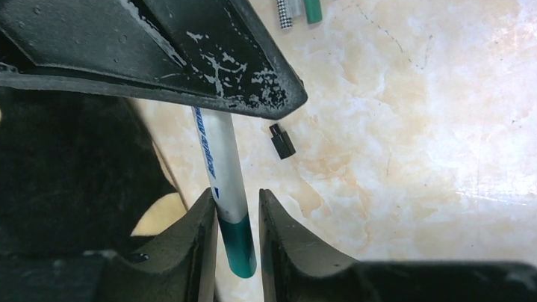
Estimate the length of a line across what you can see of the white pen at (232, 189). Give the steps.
Actual size ≈ 1.2 cm
Endpoints: (213, 194), (244, 187)
Size in pixels = √((244 - 213)² + (194 - 187)²) = 32 px
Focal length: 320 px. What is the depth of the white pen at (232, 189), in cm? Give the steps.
Depth = focal length × actual size / size in pixels = 320 × 1.2 / 32 = 12.0 cm
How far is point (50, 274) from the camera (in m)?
0.033
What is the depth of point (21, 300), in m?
0.031
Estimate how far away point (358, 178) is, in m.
0.282
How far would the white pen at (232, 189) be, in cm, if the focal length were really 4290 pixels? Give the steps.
Depth = focal length × actual size / size in pixels = 4290 × 1.2 / 32 = 160.9 cm
